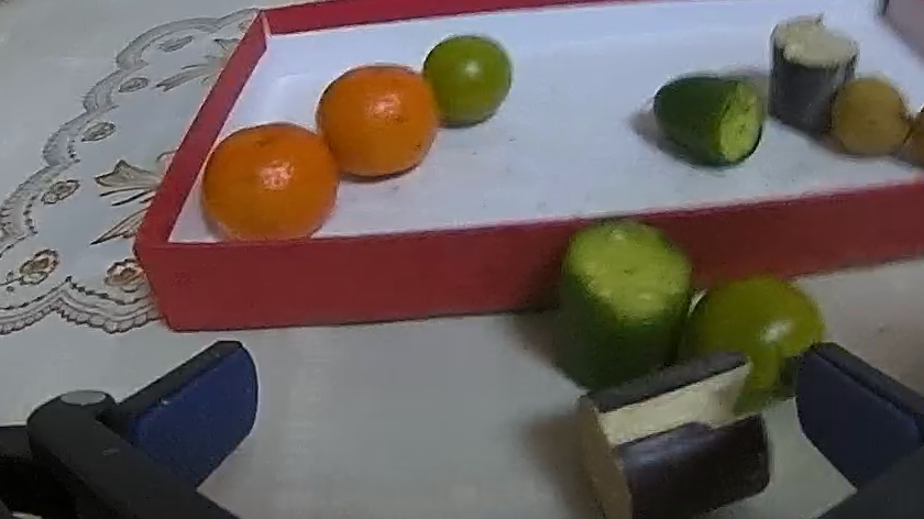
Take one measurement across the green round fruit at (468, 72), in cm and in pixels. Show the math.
Actual size ≈ 3.4 cm
Endpoints: (454, 36), (487, 119)
Size in pixels = √((487 - 454)² + (119 - 36)²) = 89 px
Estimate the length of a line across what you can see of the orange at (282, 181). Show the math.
Actual size ≈ 4.5 cm
Endpoints: (201, 181), (338, 181)
Size in pixels = 338 - 201 = 137 px
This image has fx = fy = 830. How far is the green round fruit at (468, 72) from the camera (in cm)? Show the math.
Distance = focal length · actual size / size in pixels = 830 · 3.4 / 89 = 31.7 cm
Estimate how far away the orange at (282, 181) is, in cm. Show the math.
Distance = focal length · actual size / size in pixels = 830 · 4.5 / 137 = 27.3 cm
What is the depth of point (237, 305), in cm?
22.6
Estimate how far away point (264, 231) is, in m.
0.252
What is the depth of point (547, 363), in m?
0.216
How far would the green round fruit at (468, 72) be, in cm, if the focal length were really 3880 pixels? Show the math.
Distance = focal length · actual size / size in pixels = 3880 · 3.4 / 89 = 148.2 cm
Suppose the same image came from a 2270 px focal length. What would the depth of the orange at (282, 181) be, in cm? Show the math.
Distance = focal length · actual size / size in pixels = 2270 · 4.5 / 137 = 74.6 cm
